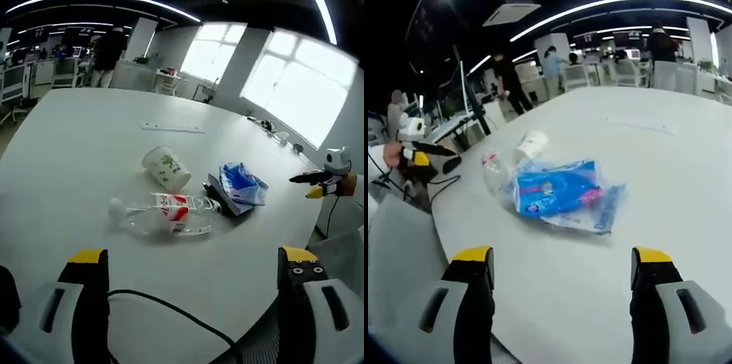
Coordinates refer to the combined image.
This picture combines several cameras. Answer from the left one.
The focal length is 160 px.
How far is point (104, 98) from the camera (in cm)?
60.5
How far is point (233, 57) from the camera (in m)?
2.559
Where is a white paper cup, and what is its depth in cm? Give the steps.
Location: (167, 167)
Edges: (156, 179), (177, 158)
Size in pixels = √((177 - 156)² + (179 - 158)²) = 30 px
True size ≈ 5.8 cm
Distance = focal length × true size / size in pixels = 160 × 5.8 / 30 = 30.9 cm
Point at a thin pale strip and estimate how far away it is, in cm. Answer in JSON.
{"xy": [171, 127], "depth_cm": 57.5}
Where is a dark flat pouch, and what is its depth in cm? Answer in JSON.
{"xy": [233, 205], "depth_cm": 30.1}
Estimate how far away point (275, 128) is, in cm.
169.5
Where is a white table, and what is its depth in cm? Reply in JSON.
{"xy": [59, 159], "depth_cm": 25.7}
